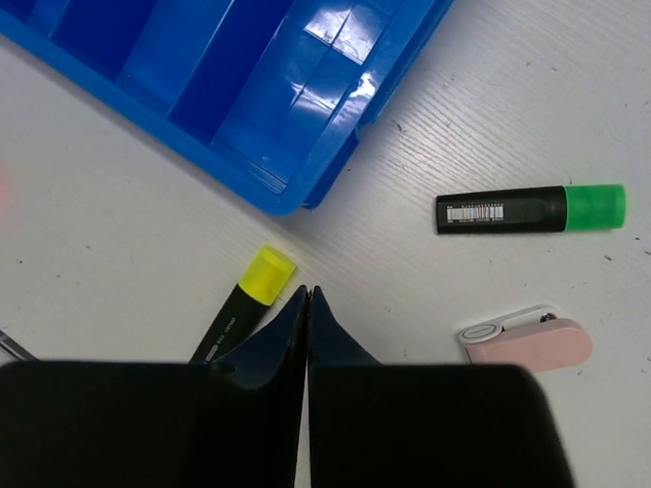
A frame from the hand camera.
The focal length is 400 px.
- Note to self: check how much farther the surface at (170, 228) is from the camera than the pink eraser at pixel (526, 341). In centimeters, please. Just the number.
= 5.9
- Which is further into the scene, the surface at (205, 239) or the green-capped marker at pixel (531, 208)?
= surface at (205, 239)
- Need depth of the surface at (311, 275) from the camera. In centimeters, please. Just the number.
= 27.2
